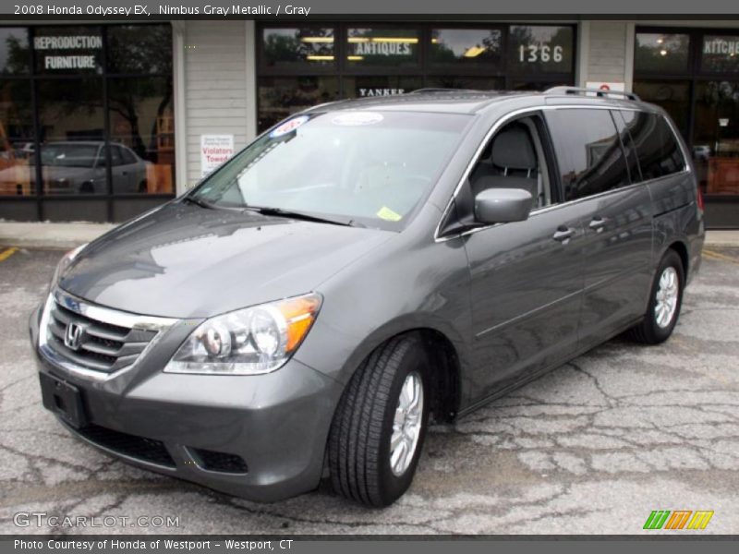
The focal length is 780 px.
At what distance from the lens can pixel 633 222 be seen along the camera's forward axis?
512 cm

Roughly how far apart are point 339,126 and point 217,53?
316 inches

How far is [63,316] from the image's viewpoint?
3371 mm

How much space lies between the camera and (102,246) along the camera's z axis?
148 inches

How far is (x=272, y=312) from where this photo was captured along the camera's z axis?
294 centimetres

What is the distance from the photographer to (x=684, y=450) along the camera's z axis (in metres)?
4.07

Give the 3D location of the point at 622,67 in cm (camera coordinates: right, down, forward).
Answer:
(391, -324, 1216)

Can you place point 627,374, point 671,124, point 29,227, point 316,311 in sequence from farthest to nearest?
point 29,227
point 671,124
point 627,374
point 316,311

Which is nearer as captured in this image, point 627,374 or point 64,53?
point 627,374

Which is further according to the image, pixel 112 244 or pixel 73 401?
pixel 112 244

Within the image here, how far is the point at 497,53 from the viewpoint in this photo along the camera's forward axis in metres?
12.1

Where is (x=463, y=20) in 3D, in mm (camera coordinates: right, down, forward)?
(1413, -3863, 11828)

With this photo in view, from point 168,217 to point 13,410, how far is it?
5.00 feet

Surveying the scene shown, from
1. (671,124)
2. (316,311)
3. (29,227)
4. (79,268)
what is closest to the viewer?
(316,311)

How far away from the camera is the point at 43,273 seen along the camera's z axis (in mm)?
8586

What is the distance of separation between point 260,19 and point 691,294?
24.0 feet

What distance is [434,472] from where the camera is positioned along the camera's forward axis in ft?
12.4

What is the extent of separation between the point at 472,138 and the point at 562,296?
3.50 ft

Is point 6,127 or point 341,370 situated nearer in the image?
point 341,370

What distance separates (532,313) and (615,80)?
9.16 metres

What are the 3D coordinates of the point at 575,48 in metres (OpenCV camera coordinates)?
(3.18, -3.54, 12.16)

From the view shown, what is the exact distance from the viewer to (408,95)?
4785 millimetres

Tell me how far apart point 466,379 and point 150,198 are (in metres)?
9.67
